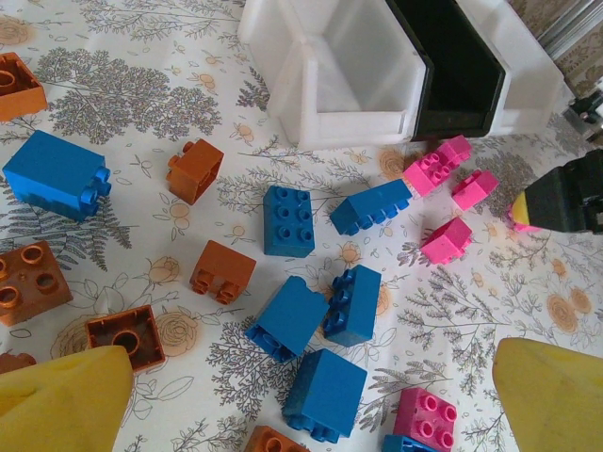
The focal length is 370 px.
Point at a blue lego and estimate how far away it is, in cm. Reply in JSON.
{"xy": [53, 174], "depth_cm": 20.0}
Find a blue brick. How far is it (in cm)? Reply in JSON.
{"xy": [321, 405], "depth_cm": 20.1}
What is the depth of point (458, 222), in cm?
31.5
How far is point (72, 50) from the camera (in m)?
0.277
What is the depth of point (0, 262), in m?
0.179
